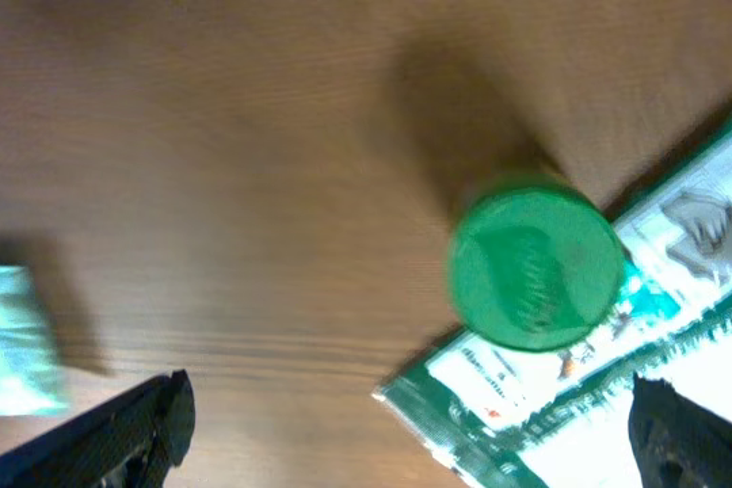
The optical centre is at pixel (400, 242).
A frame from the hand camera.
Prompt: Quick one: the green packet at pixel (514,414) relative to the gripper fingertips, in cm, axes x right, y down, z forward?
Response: (7.0, 7.0, 17.2)

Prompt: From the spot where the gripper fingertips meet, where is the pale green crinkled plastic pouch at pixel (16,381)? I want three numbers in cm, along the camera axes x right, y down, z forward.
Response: (-27.3, 6.5, 21.6)

